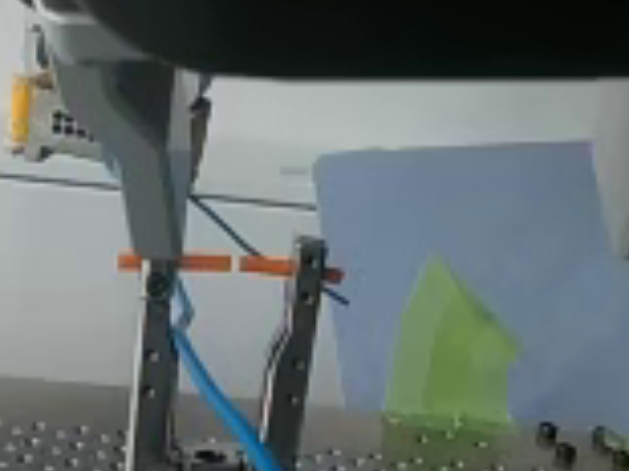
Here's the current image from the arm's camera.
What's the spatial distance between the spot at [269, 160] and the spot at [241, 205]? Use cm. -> 12.0 centimetres
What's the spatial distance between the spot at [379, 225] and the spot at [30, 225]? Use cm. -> 31.8 centimetres
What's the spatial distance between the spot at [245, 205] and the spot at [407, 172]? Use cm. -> 16.0 centimetres
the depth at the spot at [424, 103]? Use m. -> 1.328 metres
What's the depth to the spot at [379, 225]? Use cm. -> 99.8 centimetres
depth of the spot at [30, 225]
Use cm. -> 109.1 centimetres
